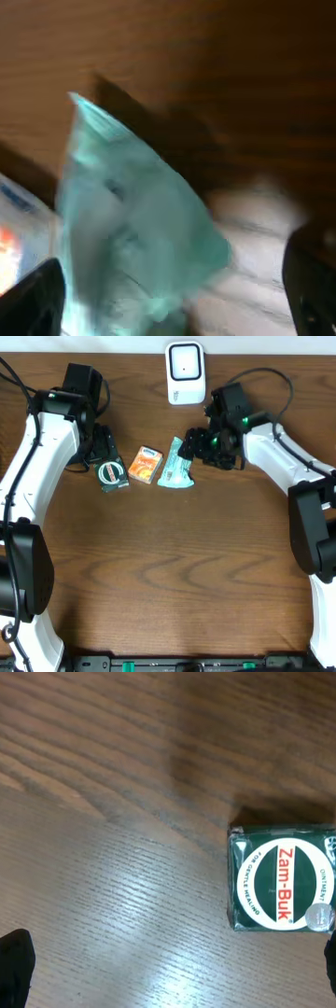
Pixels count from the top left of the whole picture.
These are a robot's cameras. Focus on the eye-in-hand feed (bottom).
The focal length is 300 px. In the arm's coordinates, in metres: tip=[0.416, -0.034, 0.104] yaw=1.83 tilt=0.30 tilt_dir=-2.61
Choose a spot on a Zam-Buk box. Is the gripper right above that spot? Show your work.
Zam-Buk box: at (283, 877)
Where the gripper would land: (190, 863)
Error right in the image ≈ 0.055 m
Error up in the image ≈ 0.000 m
Image right, in the arm's axes = (cos(yaw), sin(yaw)) = (cos(1.83), sin(1.83)) = (-0.256, 0.967)
Image up, in the arm's axes = (-sin(yaw), cos(yaw)) = (-0.967, -0.256)
Move = error right × image right + error up × image up = 0.055 × (-0.256, 0.967) + 0.000 × (-0.967, -0.256) = (-0.014, 0.053) m
New position = tip + move = (0.416, -0.034) + (-0.014, 0.053) = (0.402, 0.019) m
Distance to move = √((-0.014)² + 0.053²) = 0.055 m
Lined up (within 0.02 m)? 0.055 ≥ 0.02, so no
